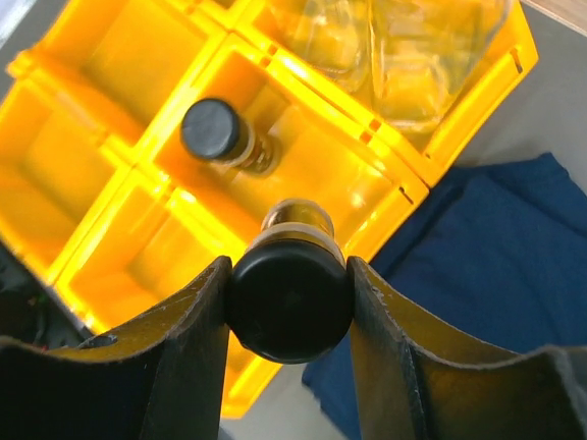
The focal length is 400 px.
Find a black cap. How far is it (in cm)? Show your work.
Position in the image: (288, 299)
Opposite edges: (289, 239), (289, 363)
Apparent size = 363 − 239 = 124 px
Physical size ≈ 3.9 cm
Distance = focal length × physical size ÷ apparent size = 400 × 3.9 ÷ 124 = 12.6 cm
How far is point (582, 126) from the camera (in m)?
0.30
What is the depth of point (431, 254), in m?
0.30
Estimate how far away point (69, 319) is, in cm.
39.3
